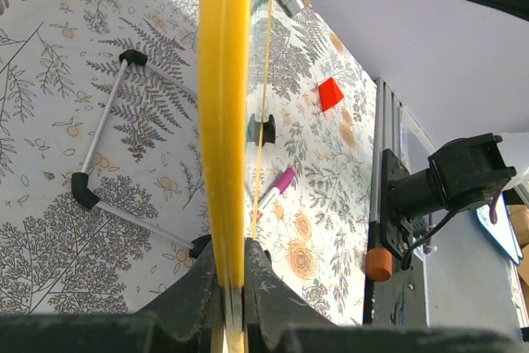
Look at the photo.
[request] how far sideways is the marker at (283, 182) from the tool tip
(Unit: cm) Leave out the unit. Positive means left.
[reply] -5.0
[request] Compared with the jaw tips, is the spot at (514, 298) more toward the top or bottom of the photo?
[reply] bottom
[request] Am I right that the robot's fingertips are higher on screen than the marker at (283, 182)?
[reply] no
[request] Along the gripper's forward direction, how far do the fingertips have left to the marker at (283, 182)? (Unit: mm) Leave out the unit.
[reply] 202
